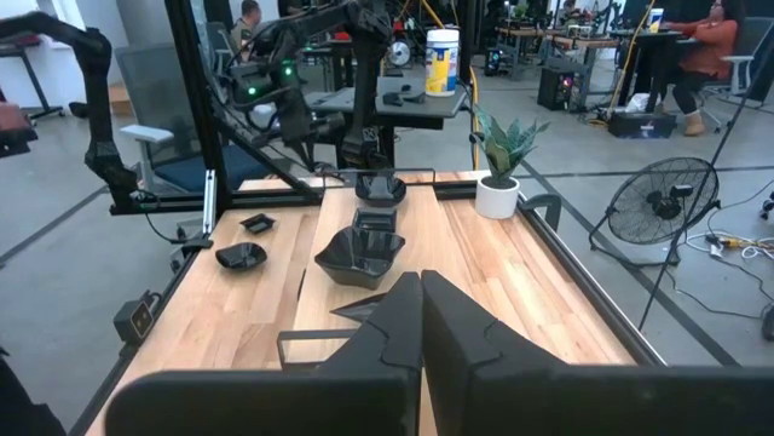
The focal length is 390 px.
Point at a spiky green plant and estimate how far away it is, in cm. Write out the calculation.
Location: (506, 147)
Edge pixels: (496, 188), (509, 126)
Apparent size = √((509 - 496)² + (188 - 126)²) = 63 px
True size ≈ 14.3 cm
Depth = focal length × true size / apparent size = 390 × 14.3 / 63 = 88.5 cm
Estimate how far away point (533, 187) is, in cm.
305.7
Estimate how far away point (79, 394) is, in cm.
146.0
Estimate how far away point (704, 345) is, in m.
1.66
